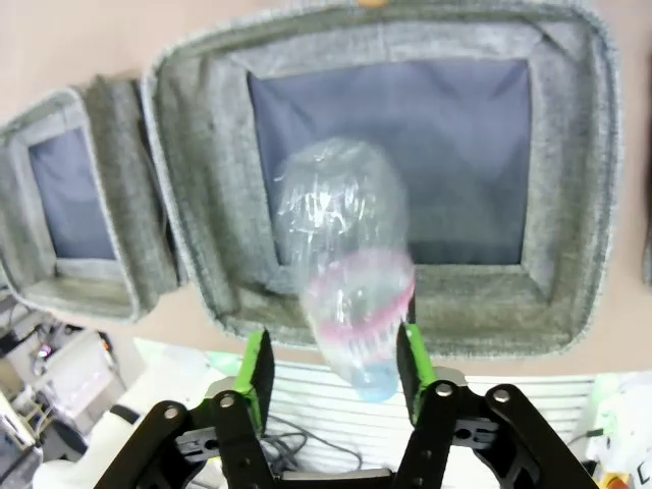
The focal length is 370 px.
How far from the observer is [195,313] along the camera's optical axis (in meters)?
0.393

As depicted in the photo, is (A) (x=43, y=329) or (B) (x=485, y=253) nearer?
(B) (x=485, y=253)

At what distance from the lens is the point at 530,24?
7.09 inches

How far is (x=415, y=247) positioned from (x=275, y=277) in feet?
0.410

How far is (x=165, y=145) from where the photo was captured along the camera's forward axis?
226 mm

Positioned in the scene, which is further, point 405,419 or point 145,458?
point 405,419

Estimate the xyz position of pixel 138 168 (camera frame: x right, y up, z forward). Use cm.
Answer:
(-15.9, 7.2, 28.8)

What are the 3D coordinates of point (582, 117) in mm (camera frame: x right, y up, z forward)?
(163, 85, 185)

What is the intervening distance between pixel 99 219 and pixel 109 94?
6.90 inches

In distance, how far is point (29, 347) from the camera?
1.605 metres

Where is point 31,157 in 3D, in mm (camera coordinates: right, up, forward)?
(-384, 124, 370)

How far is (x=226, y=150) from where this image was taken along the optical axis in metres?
0.285

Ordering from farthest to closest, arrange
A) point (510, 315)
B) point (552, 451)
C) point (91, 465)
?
point (91, 465), point (510, 315), point (552, 451)

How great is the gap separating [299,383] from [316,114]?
456 millimetres

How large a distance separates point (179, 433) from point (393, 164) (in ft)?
0.749

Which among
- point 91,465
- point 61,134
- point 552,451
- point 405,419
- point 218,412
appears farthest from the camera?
point 405,419

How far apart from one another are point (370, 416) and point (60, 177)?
1.899 feet

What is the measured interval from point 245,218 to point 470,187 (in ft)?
0.599

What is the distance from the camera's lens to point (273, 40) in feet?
0.749

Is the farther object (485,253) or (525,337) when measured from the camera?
(485,253)

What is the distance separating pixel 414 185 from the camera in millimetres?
269

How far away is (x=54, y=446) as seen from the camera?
7.655ft

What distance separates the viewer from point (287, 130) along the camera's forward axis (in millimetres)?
274
